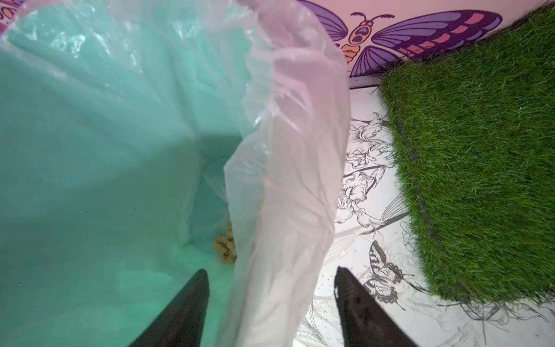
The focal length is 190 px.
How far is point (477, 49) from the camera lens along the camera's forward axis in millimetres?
299

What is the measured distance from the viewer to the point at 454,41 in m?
0.309

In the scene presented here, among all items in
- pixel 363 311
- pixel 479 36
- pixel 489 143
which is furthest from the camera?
pixel 479 36

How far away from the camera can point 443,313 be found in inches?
10.38

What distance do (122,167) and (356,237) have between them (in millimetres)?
326

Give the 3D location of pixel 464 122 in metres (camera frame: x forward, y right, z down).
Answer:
(0.285, 0.280, -0.065)

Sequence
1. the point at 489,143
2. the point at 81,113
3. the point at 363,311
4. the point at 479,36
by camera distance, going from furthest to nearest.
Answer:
the point at 479,36 → the point at 489,143 → the point at 81,113 → the point at 363,311

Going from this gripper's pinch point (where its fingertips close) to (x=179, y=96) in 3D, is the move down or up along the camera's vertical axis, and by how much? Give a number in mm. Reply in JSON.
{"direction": "up", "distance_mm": 118}

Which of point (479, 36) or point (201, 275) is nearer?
point (201, 275)

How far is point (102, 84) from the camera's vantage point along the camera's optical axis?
16.6cm

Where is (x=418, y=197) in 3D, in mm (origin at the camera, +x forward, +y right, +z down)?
(277, 207, 36)

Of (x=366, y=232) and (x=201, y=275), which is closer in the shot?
(x=201, y=275)

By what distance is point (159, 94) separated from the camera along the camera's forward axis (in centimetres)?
18.8

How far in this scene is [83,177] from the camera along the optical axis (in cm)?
19.2

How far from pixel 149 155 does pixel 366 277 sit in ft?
1.099

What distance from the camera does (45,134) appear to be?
6.44 inches

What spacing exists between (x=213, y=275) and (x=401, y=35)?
424mm

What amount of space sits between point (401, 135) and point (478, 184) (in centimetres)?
11.2

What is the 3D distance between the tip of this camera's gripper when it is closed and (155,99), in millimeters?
190

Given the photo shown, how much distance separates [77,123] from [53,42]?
0.066m

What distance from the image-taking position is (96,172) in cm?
20.0

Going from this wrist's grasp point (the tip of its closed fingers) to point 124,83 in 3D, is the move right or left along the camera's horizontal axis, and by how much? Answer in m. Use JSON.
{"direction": "left", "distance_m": 0.129}

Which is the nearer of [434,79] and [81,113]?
[81,113]

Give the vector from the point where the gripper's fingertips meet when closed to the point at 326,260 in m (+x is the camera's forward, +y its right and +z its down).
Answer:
(0.207, 0.083, 0.080)

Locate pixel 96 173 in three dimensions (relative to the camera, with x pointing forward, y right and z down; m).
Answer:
(0.200, -0.180, 0.004)

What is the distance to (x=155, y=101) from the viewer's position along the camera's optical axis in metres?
0.193
